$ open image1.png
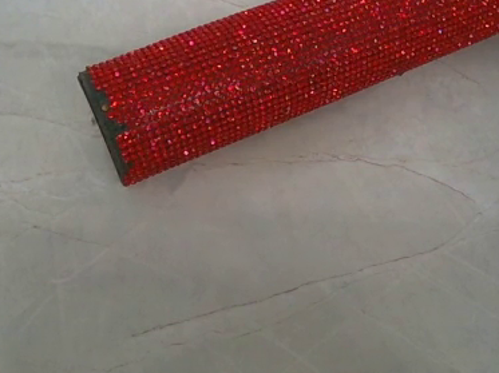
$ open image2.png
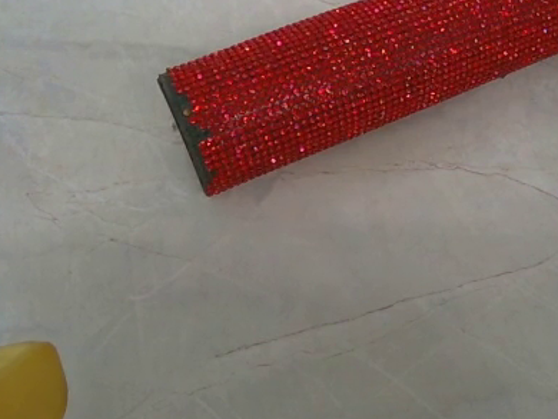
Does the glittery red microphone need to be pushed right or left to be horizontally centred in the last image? left
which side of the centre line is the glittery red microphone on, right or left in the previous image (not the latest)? right
